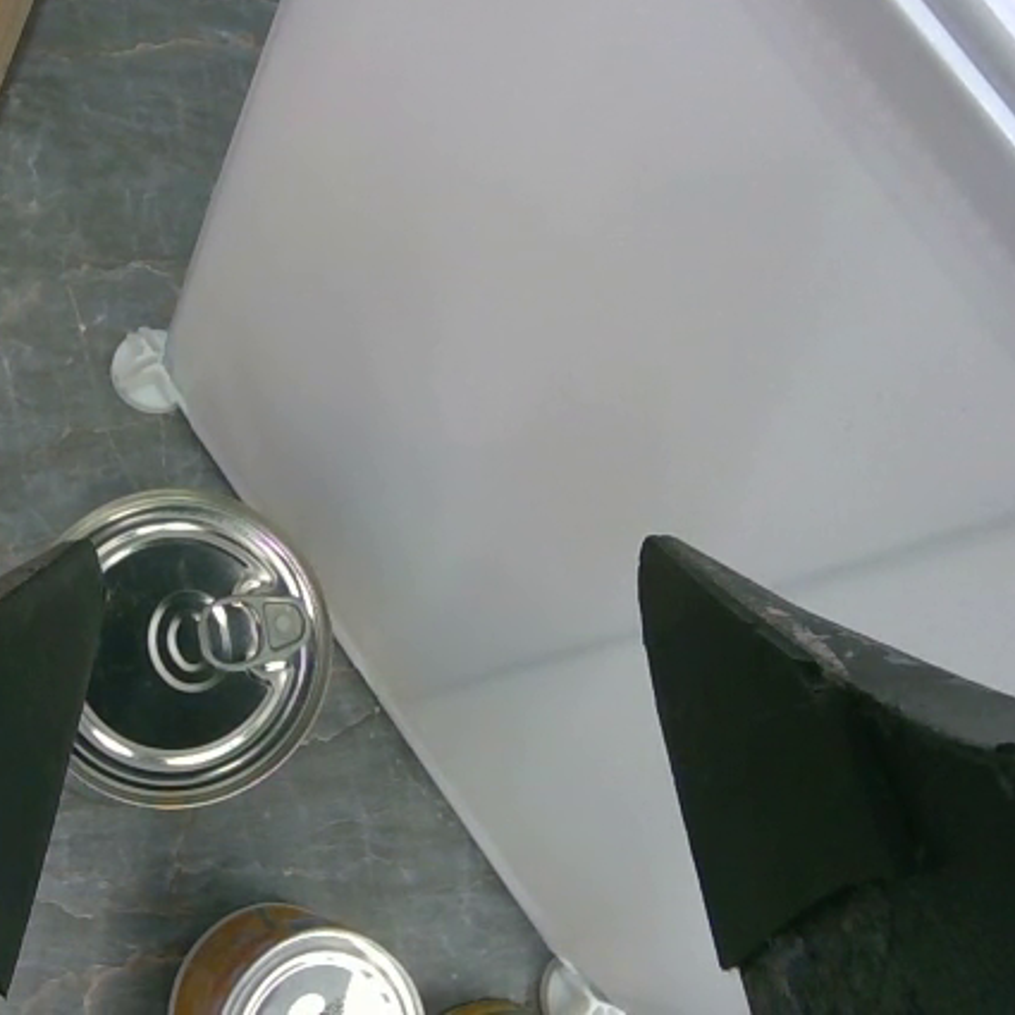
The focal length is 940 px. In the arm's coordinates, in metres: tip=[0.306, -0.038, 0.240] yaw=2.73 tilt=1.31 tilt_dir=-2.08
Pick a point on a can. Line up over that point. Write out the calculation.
Can: at (273, 961)
Where the gripper would land: (214, 679)
Offset right in the image: about 0.028 m
Offset up in the image: about -0.073 m
Image right, in the arm's axes = (cos(yaw), sin(yaw)) = (cos(2.73), sin(2.73)) = (-0.916, 0.400)
Image up, in the arm's axes = (-sin(yaw), cos(yaw)) = (-0.400, -0.916)
Move = offset right * image right + offset up * image up = 0.028 * (-0.916, 0.400) + (-0.073) * (-0.400, -0.916) = (0.004, 0.078) m
Goal = tip + move = (0.306, -0.038) + (0.004, 0.078) = (0.310, 0.040) m
Length of the move = sqrt(0.004^2 + 0.078^2) = 0.078 m
Already lined up (within 0.02 m)? 0.078 >= 0.02, so no
